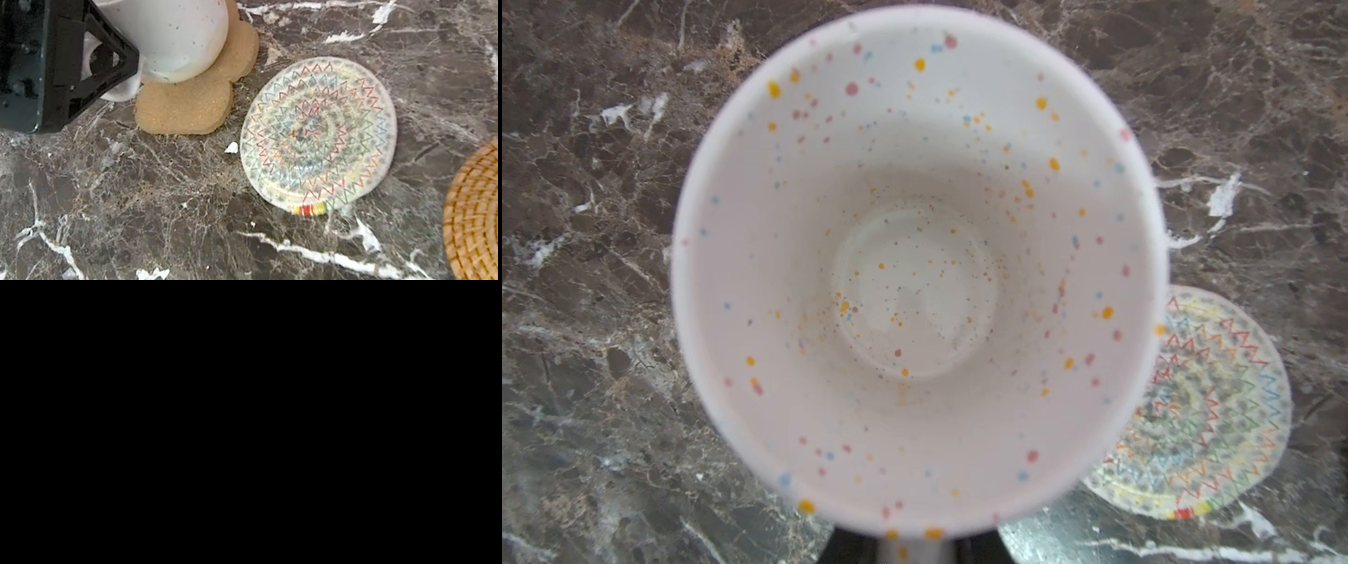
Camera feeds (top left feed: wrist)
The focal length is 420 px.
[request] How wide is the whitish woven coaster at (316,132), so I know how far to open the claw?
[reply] About 10.6 cm
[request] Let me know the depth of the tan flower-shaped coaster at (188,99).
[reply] About 33.0 cm
